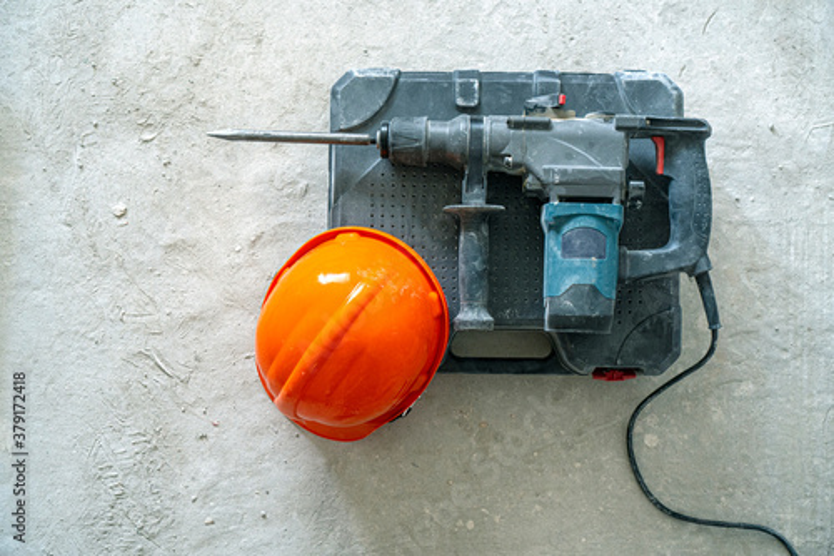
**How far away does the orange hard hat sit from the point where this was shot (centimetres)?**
About 75.6 centimetres

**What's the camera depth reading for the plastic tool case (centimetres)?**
About 85.7 centimetres

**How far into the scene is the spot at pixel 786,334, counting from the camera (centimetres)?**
About 96.1 centimetres

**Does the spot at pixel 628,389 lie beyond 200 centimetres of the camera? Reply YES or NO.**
NO

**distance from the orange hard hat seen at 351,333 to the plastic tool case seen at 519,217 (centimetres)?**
About 26.1 centimetres

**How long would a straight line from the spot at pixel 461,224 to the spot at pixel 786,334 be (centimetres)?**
About 49.7 centimetres

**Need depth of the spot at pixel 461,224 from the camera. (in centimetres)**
About 83.8 centimetres

